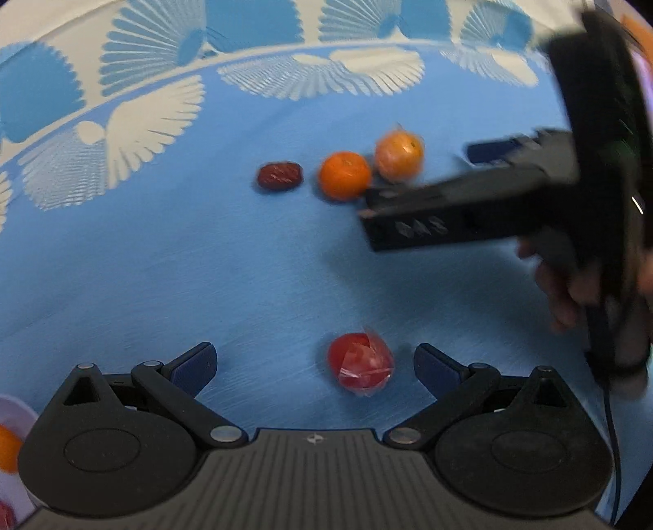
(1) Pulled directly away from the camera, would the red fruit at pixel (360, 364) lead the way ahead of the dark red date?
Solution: No
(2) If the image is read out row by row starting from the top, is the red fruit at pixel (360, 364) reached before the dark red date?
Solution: No
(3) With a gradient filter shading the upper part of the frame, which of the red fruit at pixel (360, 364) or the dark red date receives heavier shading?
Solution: The dark red date
